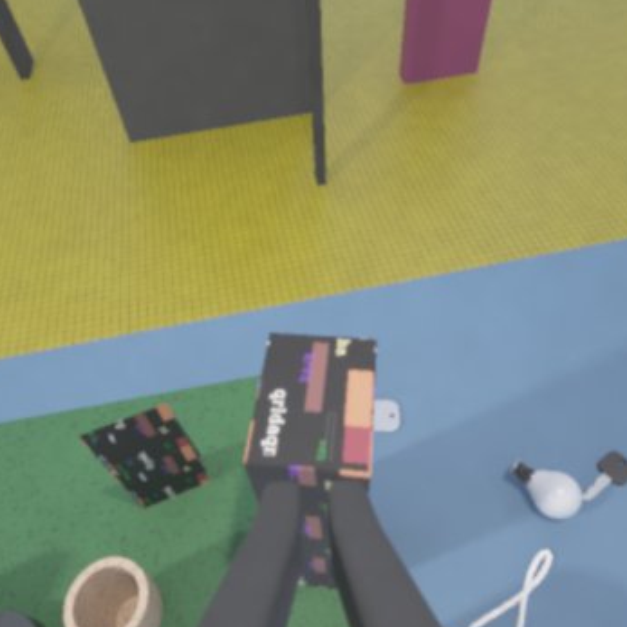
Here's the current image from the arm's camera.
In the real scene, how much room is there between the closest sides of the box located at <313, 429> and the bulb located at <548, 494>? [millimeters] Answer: 104
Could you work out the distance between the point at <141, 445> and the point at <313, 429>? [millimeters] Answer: 165
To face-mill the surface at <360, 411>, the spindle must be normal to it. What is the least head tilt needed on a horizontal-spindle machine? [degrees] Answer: 90
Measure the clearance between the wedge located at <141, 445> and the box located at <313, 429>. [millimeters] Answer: 69
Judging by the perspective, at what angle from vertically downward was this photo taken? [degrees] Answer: 39
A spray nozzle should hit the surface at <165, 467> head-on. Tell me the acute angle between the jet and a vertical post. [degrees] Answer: 90
